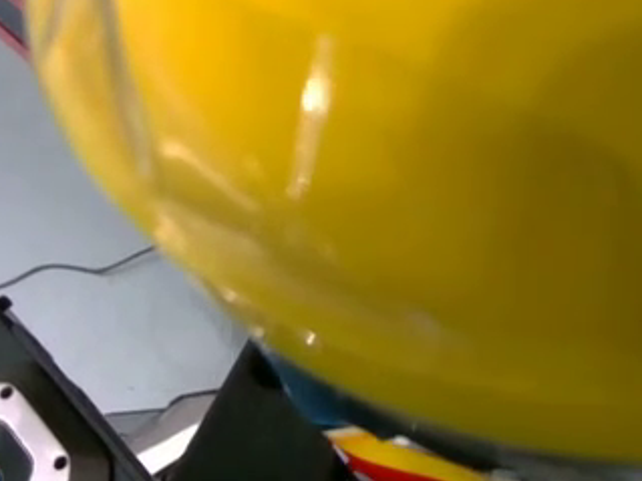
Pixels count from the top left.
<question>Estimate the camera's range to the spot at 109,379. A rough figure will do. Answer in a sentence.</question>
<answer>In this image, the depth of the spot at 109,379 is roughly 4 ft.</answer>
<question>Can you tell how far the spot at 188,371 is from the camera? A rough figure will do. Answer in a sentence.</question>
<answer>The picture puts the spot at 188,371 at a depth of 4 ft.</answer>
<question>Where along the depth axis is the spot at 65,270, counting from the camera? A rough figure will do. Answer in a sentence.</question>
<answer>The range from the camera to the spot at 65,270 is 5 ft.</answer>
